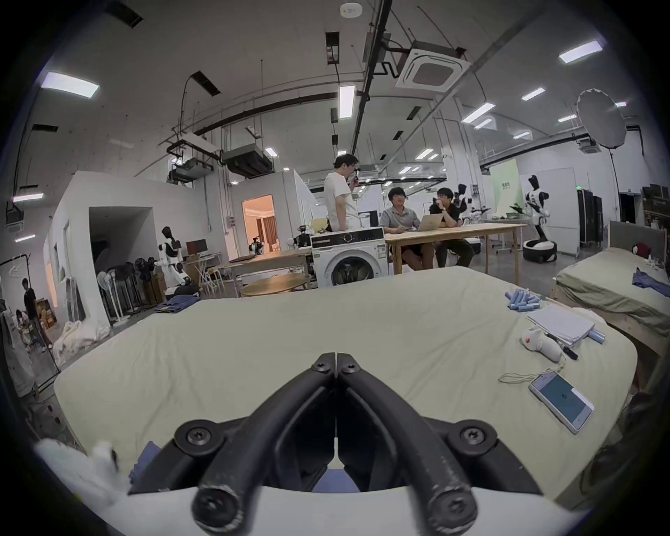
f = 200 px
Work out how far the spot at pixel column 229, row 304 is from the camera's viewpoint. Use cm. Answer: about 101.3 cm
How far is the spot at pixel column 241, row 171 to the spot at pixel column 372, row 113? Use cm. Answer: about 538.4 cm
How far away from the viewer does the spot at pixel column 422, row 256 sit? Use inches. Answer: about 86.6 in
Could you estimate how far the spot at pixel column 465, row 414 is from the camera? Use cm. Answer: about 21.9 cm
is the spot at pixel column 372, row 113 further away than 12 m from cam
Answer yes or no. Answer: no
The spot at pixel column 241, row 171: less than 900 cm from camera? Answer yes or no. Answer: yes
